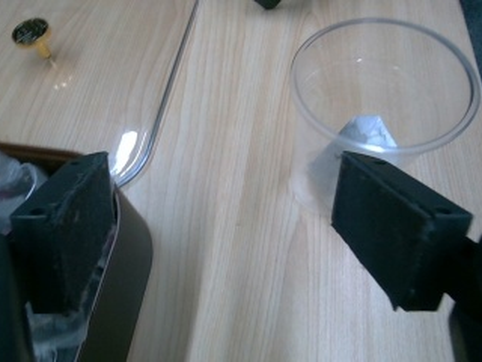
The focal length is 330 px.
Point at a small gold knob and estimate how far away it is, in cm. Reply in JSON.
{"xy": [32, 32], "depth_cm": 27.3}
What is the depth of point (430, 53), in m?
0.140
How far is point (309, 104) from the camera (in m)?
0.155
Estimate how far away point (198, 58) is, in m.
0.282
